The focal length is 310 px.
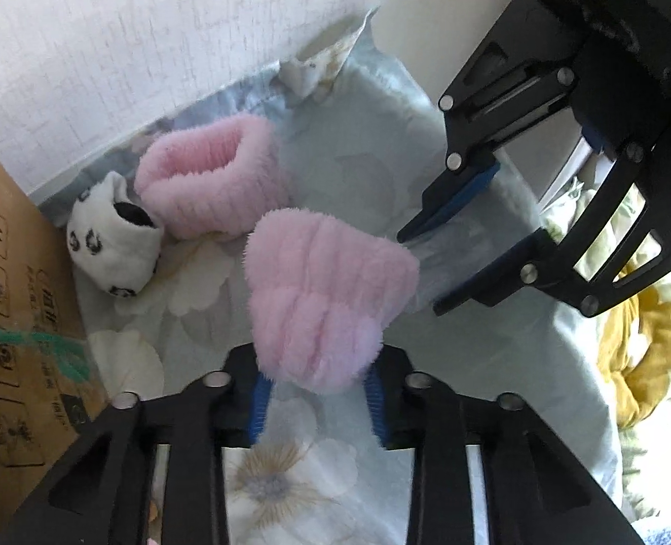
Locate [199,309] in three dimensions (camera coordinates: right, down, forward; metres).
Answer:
(-0.071, 0.020, 0.151)

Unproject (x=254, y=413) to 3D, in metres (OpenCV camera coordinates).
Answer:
(-0.020, 0.036, 0.072)

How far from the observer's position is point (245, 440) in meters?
0.067

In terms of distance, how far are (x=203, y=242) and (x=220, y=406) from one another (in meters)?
0.117

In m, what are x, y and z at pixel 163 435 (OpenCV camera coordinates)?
(-0.044, 0.044, 0.065)

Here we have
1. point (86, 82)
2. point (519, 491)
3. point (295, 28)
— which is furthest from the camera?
point (295, 28)

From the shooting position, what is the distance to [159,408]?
69 mm

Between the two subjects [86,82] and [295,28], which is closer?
[86,82]

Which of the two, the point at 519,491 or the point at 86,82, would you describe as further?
the point at 86,82

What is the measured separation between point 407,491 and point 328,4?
0.303 m

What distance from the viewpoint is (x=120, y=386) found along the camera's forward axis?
0.417ft

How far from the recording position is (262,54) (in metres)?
0.170

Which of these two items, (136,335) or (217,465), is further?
(136,335)

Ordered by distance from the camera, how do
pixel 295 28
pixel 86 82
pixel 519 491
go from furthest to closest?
pixel 295 28
pixel 86 82
pixel 519 491

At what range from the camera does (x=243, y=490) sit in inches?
4.55

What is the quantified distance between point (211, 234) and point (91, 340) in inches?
3.91

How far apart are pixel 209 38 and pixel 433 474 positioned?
0.736 feet

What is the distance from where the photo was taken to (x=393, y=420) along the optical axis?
70mm

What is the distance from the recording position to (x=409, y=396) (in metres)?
0.075

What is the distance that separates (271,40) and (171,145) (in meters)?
0.102

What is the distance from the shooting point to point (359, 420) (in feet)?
0.460

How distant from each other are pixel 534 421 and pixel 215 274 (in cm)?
15.6

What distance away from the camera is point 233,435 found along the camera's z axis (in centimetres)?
6.6
